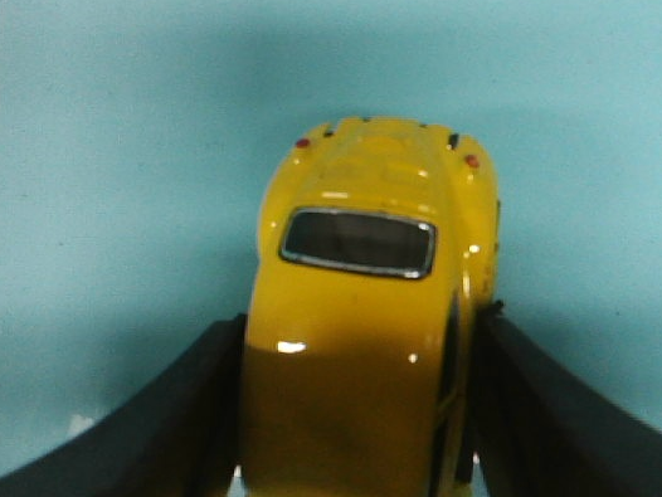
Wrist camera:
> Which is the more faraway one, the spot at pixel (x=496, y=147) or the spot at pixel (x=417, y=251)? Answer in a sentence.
Measured from the camera, the farther of the spot at pixel (x=496, y=147) and the spot at pixel (x=417, y=251) is the spot at pixel (x=496, y=147).
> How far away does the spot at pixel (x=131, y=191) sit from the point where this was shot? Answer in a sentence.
The range from the camera to the spot at pixel (x=131, y=191) is 0.168 metres.
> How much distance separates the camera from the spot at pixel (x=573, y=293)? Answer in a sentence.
Looking through the camera, the spot at pixel (x=573, y=293) is about 0.164 metres away.
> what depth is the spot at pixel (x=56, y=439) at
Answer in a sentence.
The distance from the camera to the spot at pixel (x=56, y=439) is 0.165 metres.
